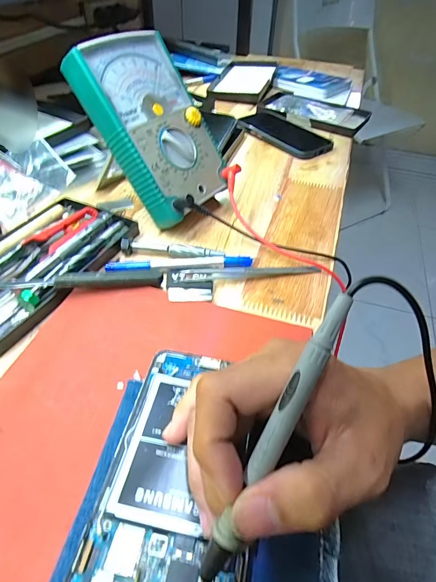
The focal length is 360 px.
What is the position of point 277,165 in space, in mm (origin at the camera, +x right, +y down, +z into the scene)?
(81, -171, 489)

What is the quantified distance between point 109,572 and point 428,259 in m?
2.112

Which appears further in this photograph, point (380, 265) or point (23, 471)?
point (380, 265)

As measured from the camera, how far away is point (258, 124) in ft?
1.874

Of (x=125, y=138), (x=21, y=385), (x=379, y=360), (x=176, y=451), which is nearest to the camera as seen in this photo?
(x=176, y=451)

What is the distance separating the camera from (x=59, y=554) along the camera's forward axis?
0.557 ft

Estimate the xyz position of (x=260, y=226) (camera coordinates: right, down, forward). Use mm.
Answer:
(46, -70, 386)

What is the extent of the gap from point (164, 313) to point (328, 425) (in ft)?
0.532

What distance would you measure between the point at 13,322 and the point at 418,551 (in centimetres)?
36.7

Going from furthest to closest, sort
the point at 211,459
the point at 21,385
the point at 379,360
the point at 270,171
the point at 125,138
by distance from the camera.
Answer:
the point at 379,360
the point at 270,171
the point at 125,138
the point at 21,385
the point at 211,459

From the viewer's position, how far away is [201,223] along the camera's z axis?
382 millimetres

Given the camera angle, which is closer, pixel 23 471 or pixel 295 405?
pixel 295 405

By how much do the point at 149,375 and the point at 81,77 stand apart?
262 mm

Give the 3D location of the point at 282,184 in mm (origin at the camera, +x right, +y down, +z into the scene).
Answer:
(82, -134, 452)

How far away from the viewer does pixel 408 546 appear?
11.37 inches

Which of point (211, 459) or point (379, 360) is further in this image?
point (379, 360)

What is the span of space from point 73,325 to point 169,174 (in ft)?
0.558

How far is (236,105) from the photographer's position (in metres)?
0.673

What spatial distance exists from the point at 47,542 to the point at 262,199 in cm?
36.4

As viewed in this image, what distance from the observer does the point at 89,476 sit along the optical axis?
195 mm

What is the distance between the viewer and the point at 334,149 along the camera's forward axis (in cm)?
52.7

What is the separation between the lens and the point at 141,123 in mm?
337

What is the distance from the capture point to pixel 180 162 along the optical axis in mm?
358
